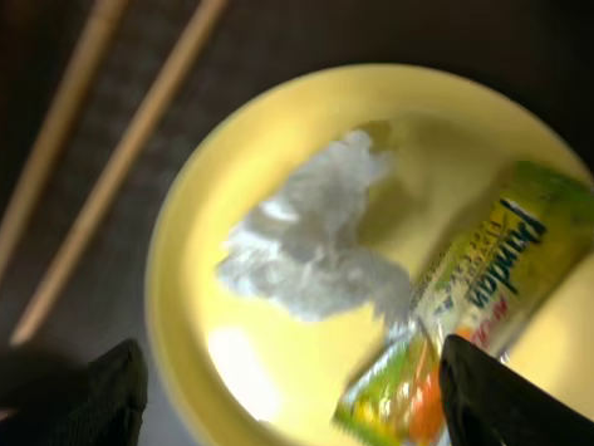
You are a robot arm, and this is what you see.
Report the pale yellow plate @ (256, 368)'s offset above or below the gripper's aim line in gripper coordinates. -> 6.9 centimetres down.
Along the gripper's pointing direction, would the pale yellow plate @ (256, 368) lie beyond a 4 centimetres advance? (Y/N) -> Y.
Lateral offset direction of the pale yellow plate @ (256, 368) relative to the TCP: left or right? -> Left.
